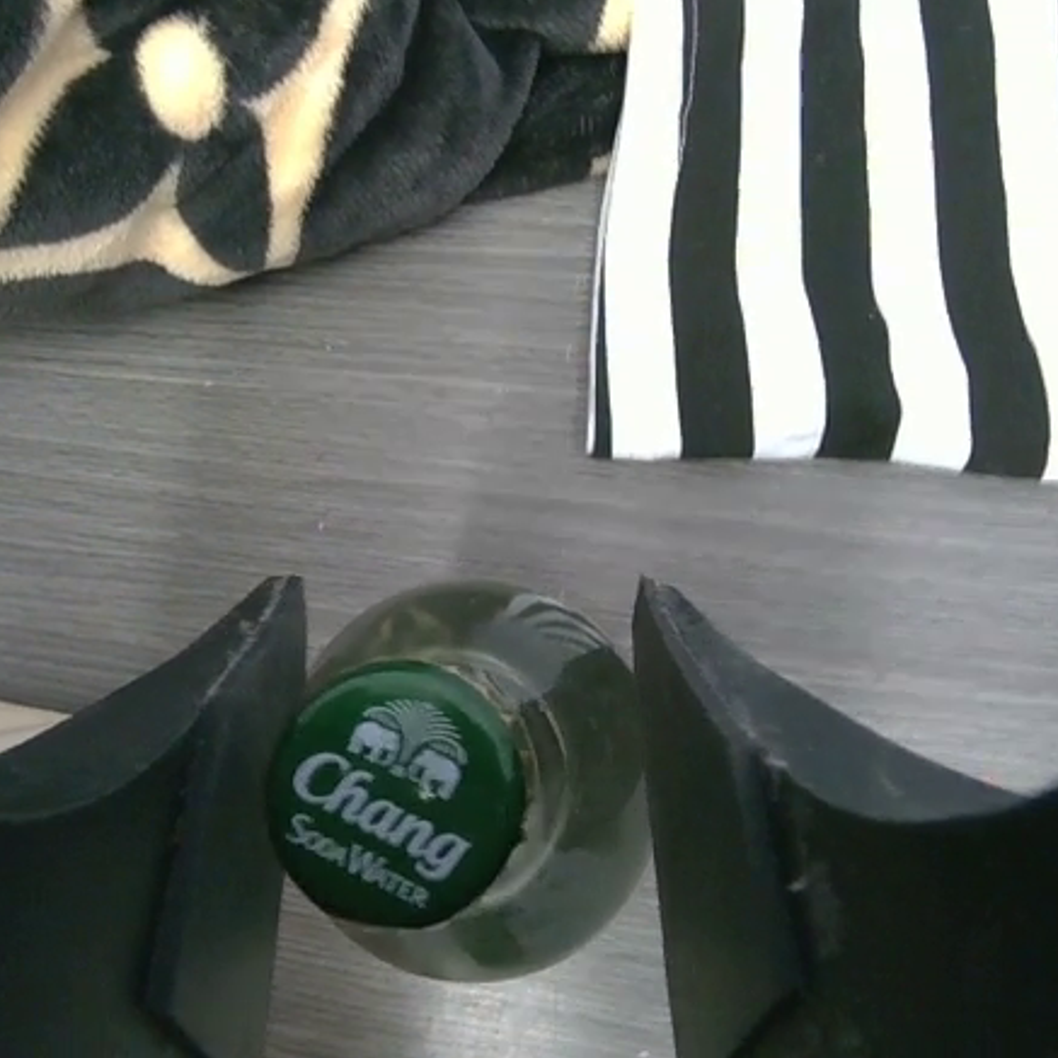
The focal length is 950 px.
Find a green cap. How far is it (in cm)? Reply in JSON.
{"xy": [398, 775], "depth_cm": 10.3}
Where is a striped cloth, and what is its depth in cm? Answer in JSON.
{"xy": [943, 182], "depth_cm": 27.1}
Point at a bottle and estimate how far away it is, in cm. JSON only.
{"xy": [458, 812], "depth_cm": 10.1}
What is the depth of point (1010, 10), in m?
0.28
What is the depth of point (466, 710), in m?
0.10
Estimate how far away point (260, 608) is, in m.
0.13
